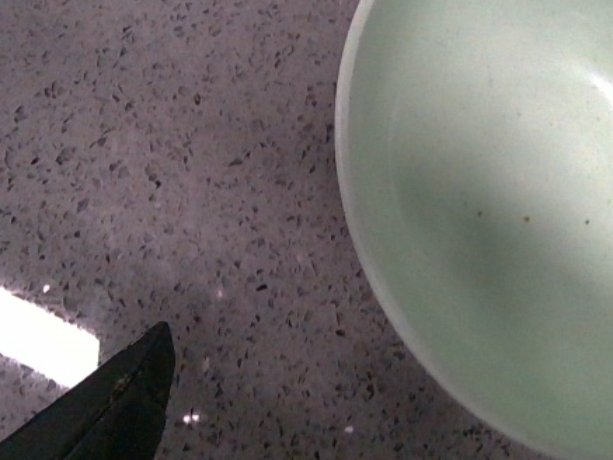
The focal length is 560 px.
How far does the camera sit from the spot at (202, 279)? Answer: 14.8 cm
How far apart, point to point, are the spot at (477, 91) and the spot at (435, 173)? Answer: 2.6 cm
Work out how far the spot at (435, 173) is from the camera's viewpoint. Answer: 15.4 cm
How far from the camera would you say the spot at (577, 129) is? Answer: 16.0 cm
How far does the spot at (243, 281) lie from the point of view of this shot? Answer: 15.0 cm
what depth is the spot at (410, 187) at Answer: 15.3 cm
From this vantage point, how far off is the spot at (477, 91)? Answer: 15.3 cm
Estimate, in the real 3D scene, the distance from the spot at (243, 281) to the spot at (577, 129). Answer: 10.7 cm
